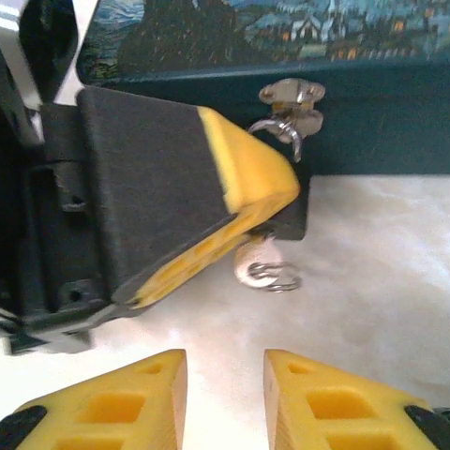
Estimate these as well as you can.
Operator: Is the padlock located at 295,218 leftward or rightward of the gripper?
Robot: Looks like right.
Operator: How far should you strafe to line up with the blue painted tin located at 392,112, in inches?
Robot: 2.3 in to the right or so.
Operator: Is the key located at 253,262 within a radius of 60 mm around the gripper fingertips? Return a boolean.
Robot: True
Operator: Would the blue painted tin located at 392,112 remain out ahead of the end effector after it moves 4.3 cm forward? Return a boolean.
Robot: True
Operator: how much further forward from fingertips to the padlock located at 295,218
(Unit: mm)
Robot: I'd say 47 mm.
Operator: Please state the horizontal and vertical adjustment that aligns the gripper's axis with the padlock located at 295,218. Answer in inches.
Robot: You'd move 1.0 in to the right and 0.8 in up.
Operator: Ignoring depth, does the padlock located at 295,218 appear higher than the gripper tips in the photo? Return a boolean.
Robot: True.
